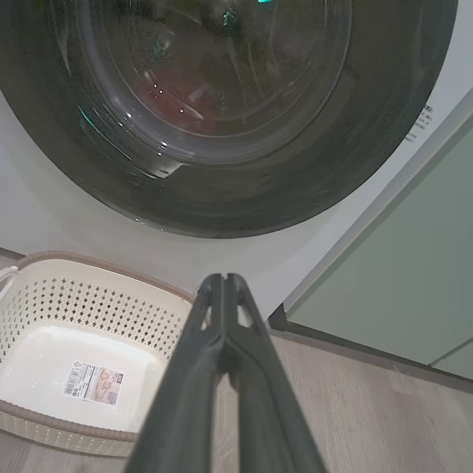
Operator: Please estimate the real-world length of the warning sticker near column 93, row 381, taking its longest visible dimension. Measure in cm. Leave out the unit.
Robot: 8.2
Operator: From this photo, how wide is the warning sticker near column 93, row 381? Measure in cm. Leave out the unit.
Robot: 5.3
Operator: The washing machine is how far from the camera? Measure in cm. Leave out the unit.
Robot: 47.5
